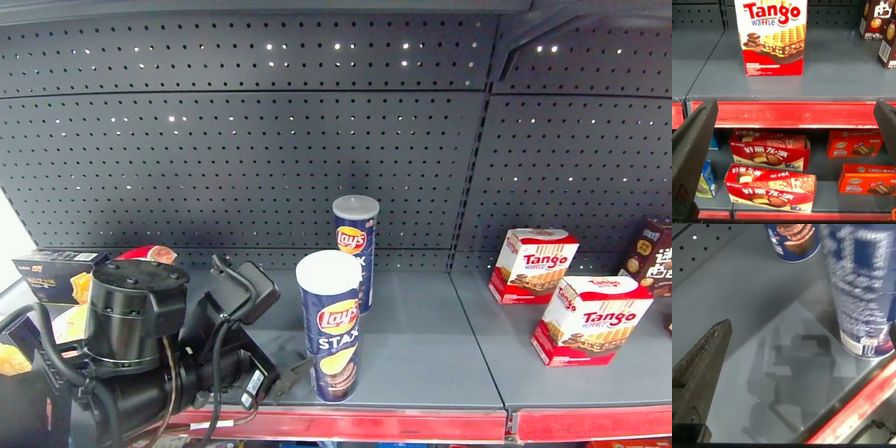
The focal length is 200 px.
Q: Depth of the point at (684,247) minus depth of the point at (740,390) (cm)?
A: 6.9
Q: Find out if the point at (718,257) is farther than 48 cm from the camera
A: No
Q: What's the range from the camera to the back can seen at (794,236) (cm)?
A: 22.9
